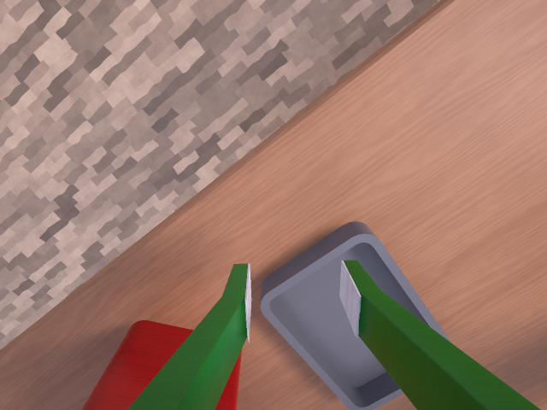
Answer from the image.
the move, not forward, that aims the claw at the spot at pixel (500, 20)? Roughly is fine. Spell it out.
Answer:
Right: one hundred thirteen millimetres, up: one hundred nine millimetres.
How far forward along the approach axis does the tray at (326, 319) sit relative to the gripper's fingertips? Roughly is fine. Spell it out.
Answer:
Seventy-three millimetres.
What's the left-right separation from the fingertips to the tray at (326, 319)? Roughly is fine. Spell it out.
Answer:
Right: thirty-one millimetres.
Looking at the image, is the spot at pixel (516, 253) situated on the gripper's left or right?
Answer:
Right.
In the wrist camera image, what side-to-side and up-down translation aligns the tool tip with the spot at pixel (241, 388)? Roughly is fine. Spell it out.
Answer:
Left: thirty-one millimetres, down: one hundred forty millimetres.
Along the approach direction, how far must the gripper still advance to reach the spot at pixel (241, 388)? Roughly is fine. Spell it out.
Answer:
Seventy-seven millimetres.
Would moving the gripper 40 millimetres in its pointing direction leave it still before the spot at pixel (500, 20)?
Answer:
Yes.
